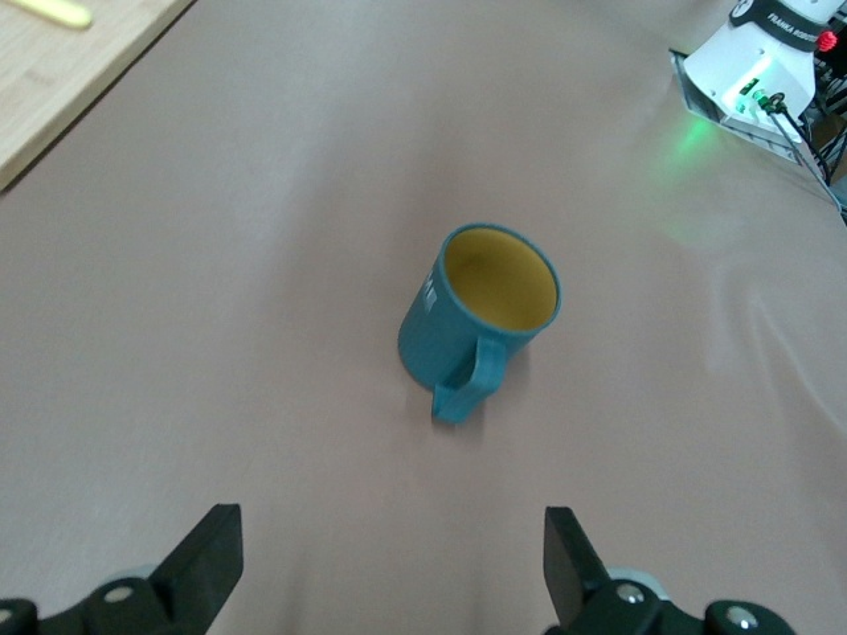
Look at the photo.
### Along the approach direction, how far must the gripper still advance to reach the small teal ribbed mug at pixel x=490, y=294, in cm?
18.7 cm in the pointing direction.

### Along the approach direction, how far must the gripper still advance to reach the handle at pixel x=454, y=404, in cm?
15.4 cm in the pointing direction.

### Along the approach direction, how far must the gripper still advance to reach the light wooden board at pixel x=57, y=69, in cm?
23.0 cm in the pointing direction.

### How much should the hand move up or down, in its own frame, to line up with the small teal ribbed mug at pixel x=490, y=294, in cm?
It's 6.5 cm up.

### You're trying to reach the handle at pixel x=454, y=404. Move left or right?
Right.

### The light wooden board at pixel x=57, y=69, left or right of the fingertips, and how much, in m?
0.262 m to the left.

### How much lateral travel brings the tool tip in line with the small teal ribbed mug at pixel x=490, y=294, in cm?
Best guess: 5.2 cm to the right.

